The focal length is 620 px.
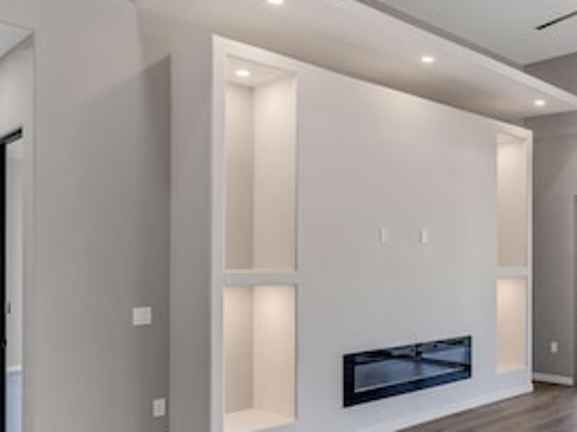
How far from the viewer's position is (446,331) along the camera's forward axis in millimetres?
5524

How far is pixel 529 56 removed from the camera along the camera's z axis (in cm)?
726

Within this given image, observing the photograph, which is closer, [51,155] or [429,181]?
[51,155]

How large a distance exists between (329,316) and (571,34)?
4254 millimetres

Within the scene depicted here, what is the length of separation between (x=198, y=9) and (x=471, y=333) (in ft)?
12.0

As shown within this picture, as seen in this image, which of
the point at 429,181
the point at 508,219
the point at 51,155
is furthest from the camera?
the point at 508,219

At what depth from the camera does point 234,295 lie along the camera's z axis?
16.5 feet

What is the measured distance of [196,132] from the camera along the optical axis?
4432 millimetres

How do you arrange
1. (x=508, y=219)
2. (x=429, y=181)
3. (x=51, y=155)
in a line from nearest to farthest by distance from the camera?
(x=51, y=155), (x=429, y=181), (x=508, y=219)

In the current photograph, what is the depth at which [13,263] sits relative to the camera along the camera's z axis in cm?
738

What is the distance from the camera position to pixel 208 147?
168 inches

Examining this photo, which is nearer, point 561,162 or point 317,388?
point 317,388

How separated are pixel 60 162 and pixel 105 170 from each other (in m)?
0.26

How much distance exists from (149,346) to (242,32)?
2.44 m

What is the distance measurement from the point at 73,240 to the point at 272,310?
4.66ft

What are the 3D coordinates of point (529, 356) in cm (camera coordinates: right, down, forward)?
(267, 158, 642)

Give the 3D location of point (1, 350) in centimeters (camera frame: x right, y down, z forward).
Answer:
(-200, 100, 508)

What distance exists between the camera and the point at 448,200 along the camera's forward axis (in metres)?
5.66

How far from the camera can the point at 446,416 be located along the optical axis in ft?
17.9

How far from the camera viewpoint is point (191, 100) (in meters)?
4.50

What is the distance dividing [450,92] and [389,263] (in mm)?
2131

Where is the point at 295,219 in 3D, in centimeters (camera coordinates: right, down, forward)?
(9, 3, 463)

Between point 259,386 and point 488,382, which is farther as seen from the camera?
point 488,382
